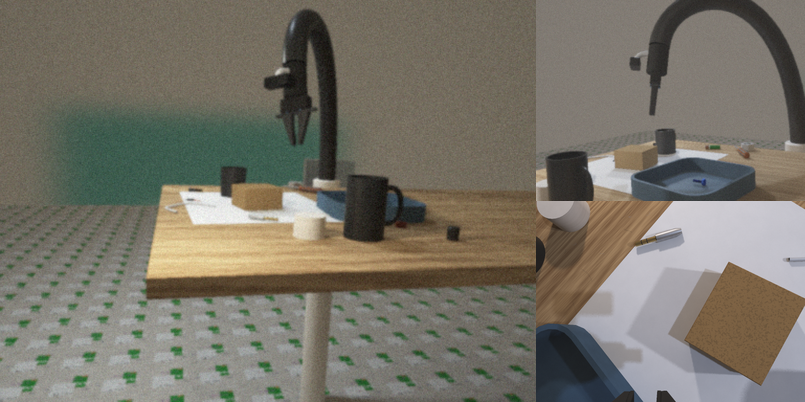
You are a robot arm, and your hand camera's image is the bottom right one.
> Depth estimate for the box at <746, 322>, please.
around 0.210 metres
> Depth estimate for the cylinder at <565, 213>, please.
around 0.275 metres
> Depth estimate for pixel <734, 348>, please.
around 0.208 metres
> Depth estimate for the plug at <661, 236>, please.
around 0.278 metres
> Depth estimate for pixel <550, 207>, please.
around 0.280 metres
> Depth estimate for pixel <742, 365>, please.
around 0.205 metres
